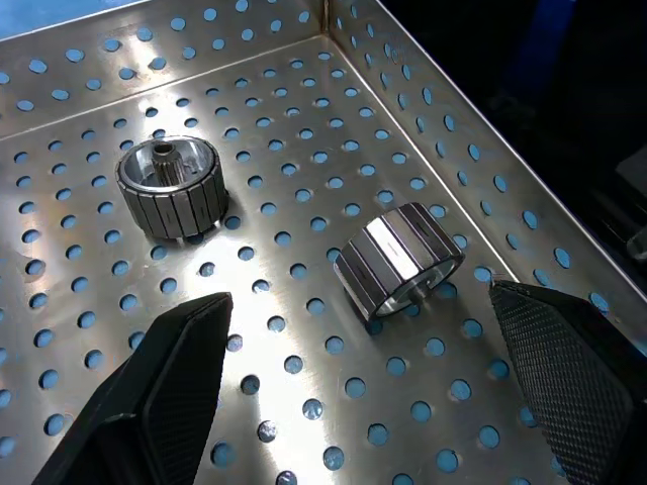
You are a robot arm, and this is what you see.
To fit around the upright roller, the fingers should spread 35 mm.
